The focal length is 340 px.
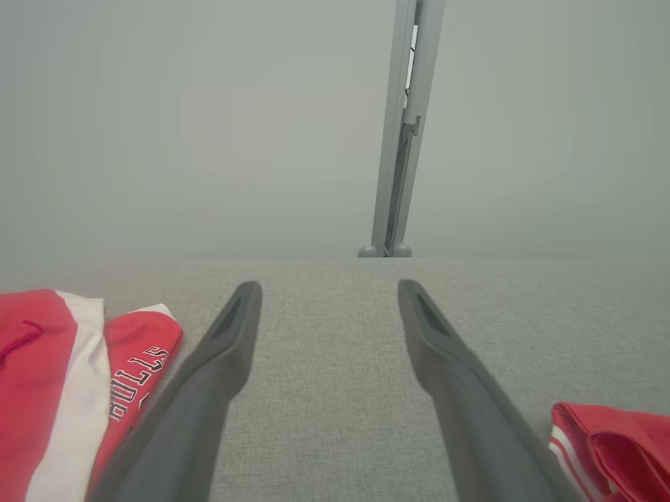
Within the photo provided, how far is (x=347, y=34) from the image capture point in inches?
21.85

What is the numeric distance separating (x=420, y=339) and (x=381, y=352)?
0.209 m

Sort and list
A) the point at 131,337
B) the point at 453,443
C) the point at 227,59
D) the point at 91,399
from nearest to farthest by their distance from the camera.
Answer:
the point at 453,443 < the point at 91,399 < the point at 131,337 < the point at 227,59

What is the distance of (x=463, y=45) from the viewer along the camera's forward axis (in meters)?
0.575

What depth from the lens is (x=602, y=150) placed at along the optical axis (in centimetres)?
65.8

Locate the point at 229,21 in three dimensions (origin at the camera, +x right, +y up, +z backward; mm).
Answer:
(-164, 357, -537)

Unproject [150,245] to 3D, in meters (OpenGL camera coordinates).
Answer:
(-0.385, 0.010, -0.712)

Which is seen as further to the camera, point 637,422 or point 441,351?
point 637,422

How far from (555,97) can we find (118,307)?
0.749 metres

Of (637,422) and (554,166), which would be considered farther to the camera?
(554,166)

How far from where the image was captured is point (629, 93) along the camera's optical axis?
607 millimetres

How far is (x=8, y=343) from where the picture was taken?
0.707 feet

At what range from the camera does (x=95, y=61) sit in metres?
0.551

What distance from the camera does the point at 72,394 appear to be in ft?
0.680

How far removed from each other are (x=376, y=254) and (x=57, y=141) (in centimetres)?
64.1

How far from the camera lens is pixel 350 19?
0.545 meters

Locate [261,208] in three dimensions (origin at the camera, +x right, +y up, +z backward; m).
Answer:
(-0.146, 0.083, -0.686)

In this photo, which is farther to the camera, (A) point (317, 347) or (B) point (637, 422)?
(A) point (317, 347)

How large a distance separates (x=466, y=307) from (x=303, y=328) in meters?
0.166

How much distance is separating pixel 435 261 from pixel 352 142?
0.975 feet

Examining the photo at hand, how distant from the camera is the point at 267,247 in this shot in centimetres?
72.6

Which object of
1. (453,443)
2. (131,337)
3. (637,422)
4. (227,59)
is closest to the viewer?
(453,443)

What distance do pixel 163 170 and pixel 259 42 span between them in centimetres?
28.4
